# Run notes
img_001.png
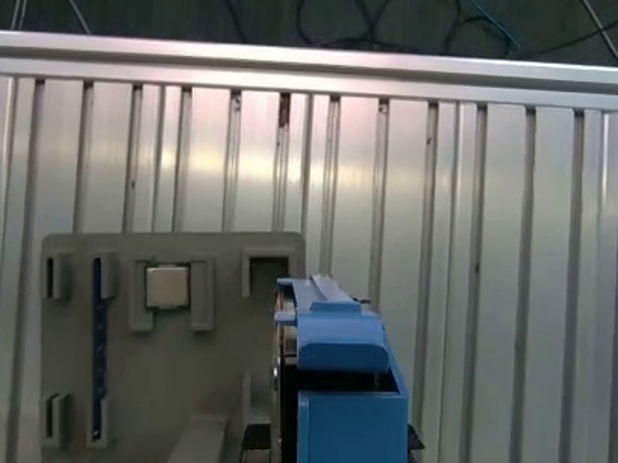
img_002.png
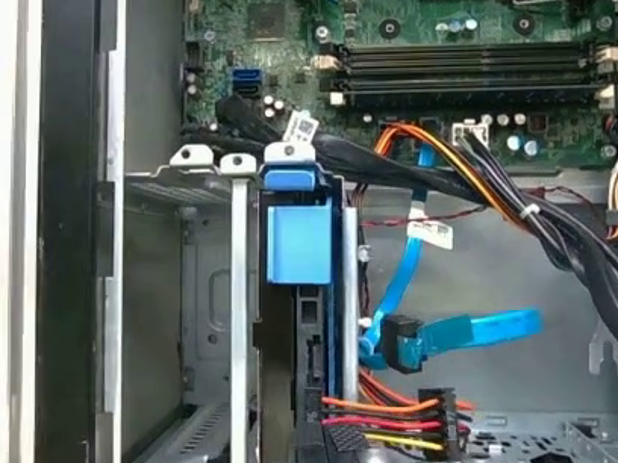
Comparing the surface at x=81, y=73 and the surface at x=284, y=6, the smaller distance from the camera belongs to the surface at x=81, y=73.
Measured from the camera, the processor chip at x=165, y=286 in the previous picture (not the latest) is 45.9 cm away.
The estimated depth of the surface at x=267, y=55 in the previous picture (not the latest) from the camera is 48.3 cm.
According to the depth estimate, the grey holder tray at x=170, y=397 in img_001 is 46.6 cm from the camera.
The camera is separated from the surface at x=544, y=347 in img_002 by 35.0 cm.
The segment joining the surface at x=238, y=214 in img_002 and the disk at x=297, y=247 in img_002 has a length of 2.4 cm.
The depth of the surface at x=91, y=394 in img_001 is 43.9 cm.
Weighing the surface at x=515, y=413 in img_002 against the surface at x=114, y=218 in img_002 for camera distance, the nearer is the surface at x=114, y=218 in img_002.
